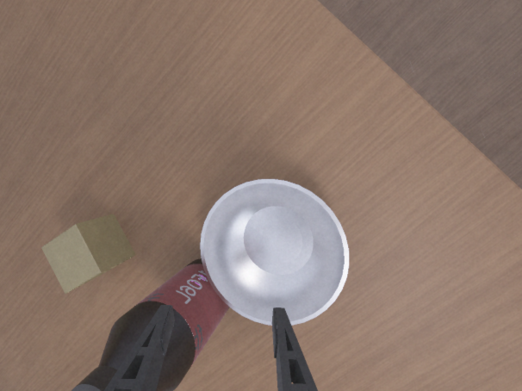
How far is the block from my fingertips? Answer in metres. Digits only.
0.191

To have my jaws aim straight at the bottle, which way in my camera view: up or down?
down

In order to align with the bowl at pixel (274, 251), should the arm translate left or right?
right

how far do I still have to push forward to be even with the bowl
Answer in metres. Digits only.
0.119

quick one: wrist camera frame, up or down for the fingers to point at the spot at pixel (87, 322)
down

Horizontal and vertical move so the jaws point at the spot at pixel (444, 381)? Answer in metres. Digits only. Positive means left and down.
(-0.167, +0.147)

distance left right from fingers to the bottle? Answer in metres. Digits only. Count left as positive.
+0.030

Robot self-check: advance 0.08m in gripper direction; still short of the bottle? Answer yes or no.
no

